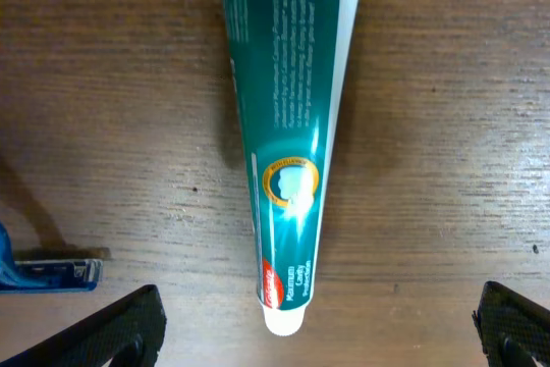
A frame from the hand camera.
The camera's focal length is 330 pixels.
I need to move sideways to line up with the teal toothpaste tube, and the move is 0.6 centimeters to the left.
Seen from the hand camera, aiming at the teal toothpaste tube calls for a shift up.
